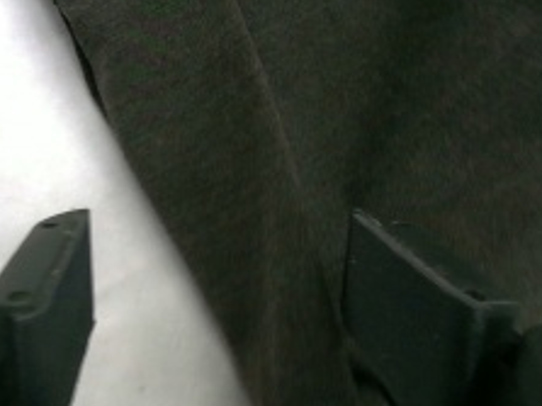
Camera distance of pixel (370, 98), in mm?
It's roughly 190 millimeters from the lens.
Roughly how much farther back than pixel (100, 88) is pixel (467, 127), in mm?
It's 39 millimeters deeper.
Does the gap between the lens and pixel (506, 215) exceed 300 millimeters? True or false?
false
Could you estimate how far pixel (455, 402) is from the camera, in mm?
Approximately 80 millimeters.
